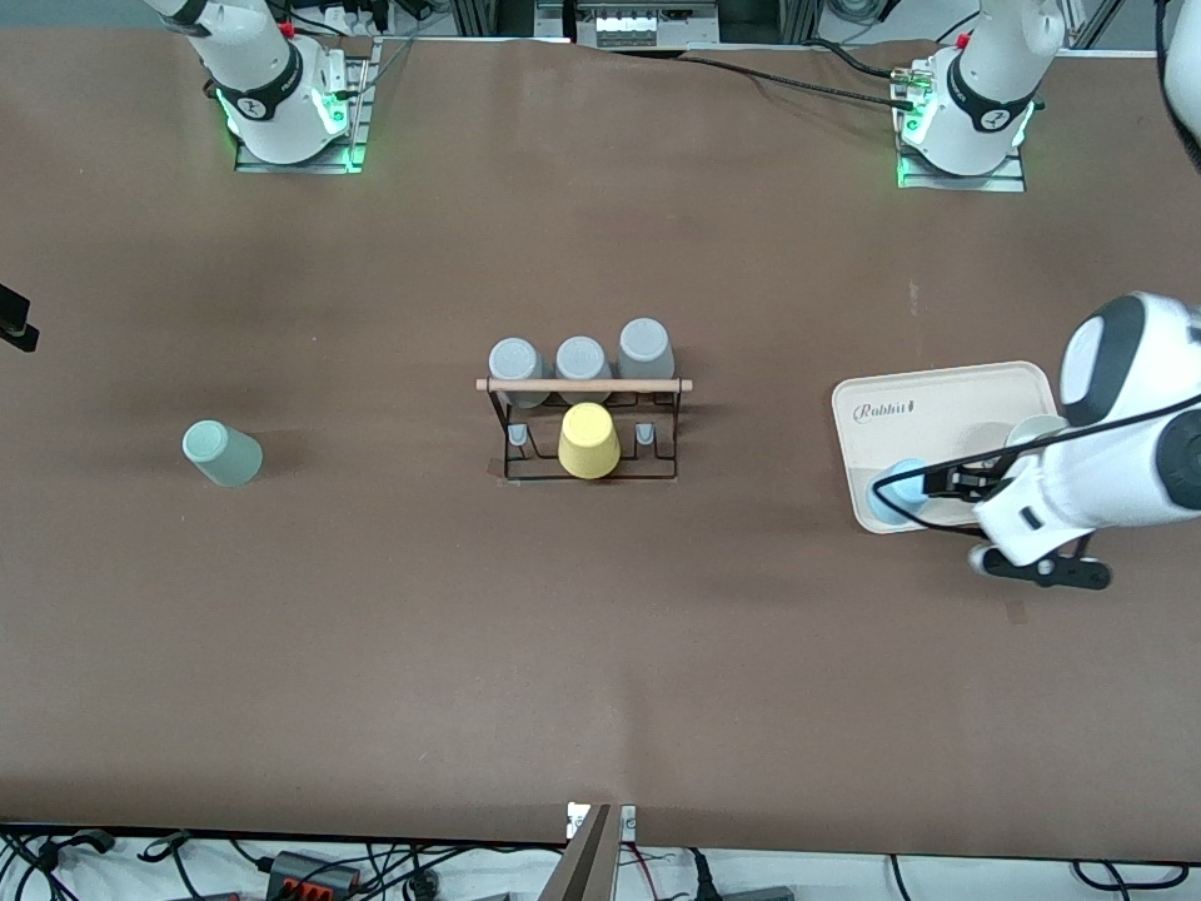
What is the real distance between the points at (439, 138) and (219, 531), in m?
0.679
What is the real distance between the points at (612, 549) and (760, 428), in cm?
26.6
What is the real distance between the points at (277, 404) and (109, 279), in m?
0.340
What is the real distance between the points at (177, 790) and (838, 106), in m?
1.341
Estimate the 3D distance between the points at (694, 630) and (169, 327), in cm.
86.5
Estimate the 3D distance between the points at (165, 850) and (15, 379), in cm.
68.7
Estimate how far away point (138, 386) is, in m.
1.151
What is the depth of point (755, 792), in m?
0.979
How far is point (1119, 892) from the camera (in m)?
0.951
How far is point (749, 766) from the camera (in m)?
0.991
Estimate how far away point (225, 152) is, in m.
1.281
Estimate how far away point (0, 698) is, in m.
1.013
